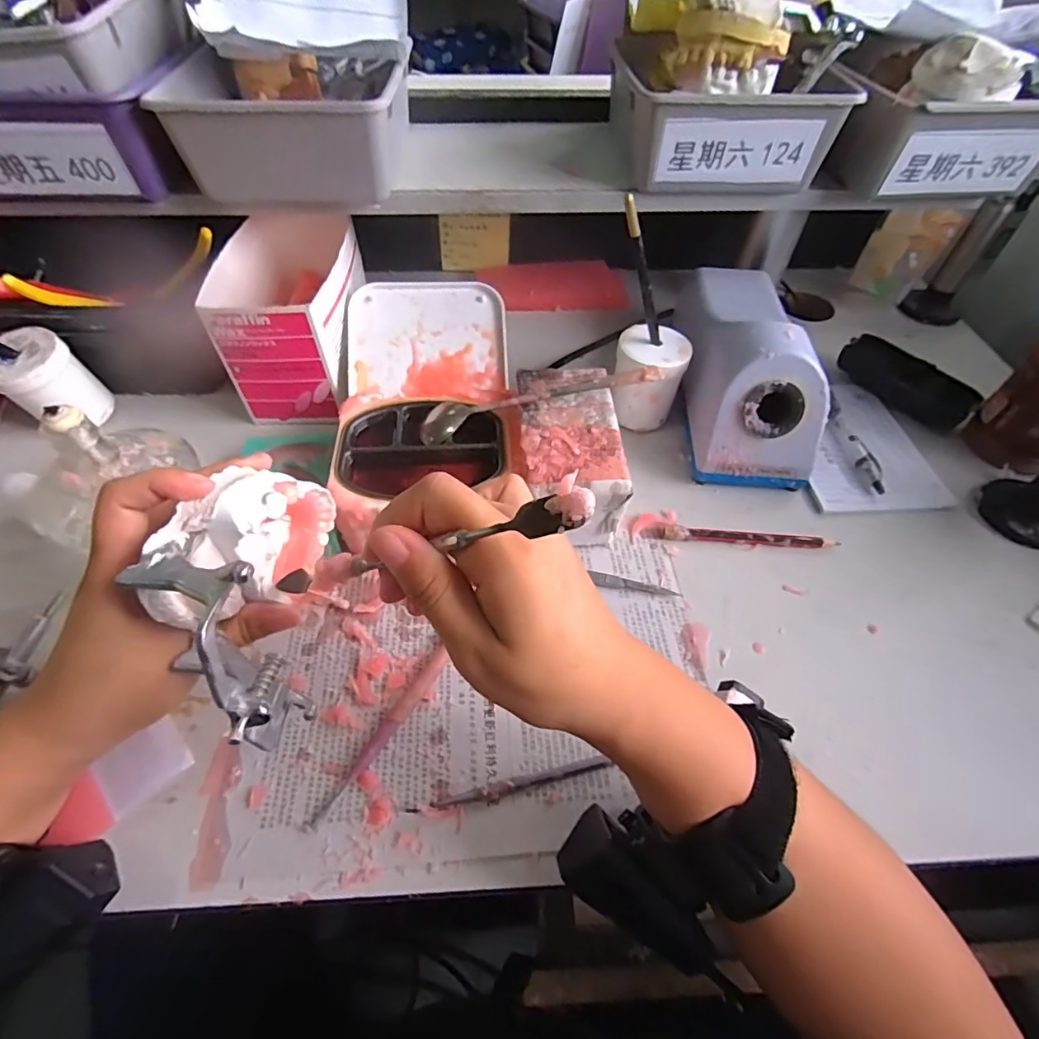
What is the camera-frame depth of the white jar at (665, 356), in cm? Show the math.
Edges: (643, 323), (643, 432)
Actual size parallel to the image plane: about 8.9 cm
Size in pixels = 432 - 323 = 109 px
Focal length: about 520 px
Depth = focal length * actual size / size in pixels = 520 * 8.9 / 109 = 42.5 cm
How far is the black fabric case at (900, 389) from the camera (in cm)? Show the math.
Edges: (841, 350), (970, 417)
Actual size parallel to the image plane: about 12.8 cm
Size in pixels = sqrt((970 - 841)^2 + (417 - 350)^2) = 145 px
Depth = focal length * actual size / size in pixels = 520 * 12.8 / 145 = 45.9 cm
